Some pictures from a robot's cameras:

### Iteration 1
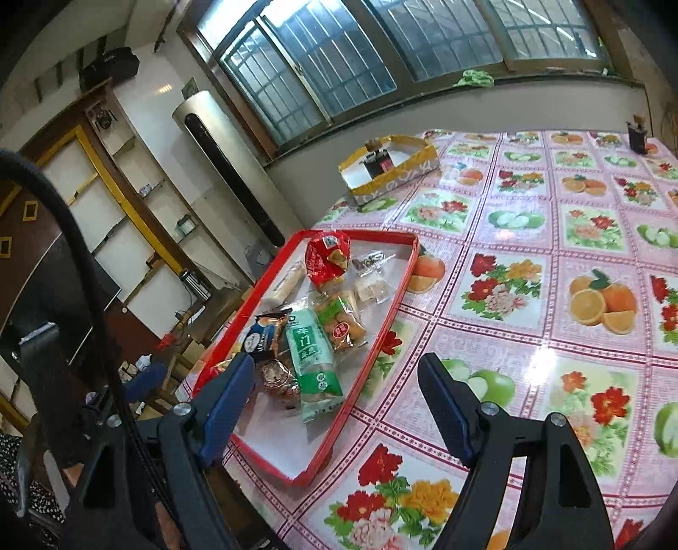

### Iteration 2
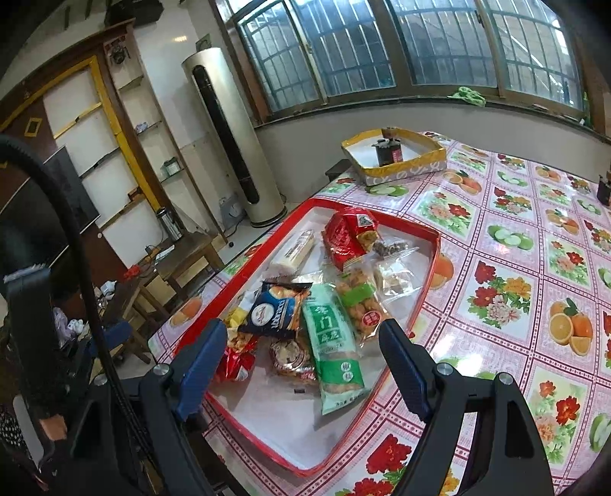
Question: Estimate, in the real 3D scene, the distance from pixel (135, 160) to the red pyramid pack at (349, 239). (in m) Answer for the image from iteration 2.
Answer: around 1.948 m

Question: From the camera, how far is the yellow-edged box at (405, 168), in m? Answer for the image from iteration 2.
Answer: around 0.387 m

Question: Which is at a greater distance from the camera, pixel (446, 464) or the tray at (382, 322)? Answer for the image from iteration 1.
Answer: the tray at (382, 322)

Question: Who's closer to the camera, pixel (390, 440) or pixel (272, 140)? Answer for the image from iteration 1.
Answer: pixel (390, 440)

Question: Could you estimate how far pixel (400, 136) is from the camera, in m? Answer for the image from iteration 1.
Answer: around 0.570 m

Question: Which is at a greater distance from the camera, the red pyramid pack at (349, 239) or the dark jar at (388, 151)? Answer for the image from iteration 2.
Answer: the dark jar

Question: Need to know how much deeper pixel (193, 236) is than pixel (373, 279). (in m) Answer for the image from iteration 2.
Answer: around 1.119 m

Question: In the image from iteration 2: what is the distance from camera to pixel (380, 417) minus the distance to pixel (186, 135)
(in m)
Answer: around -1.574 m

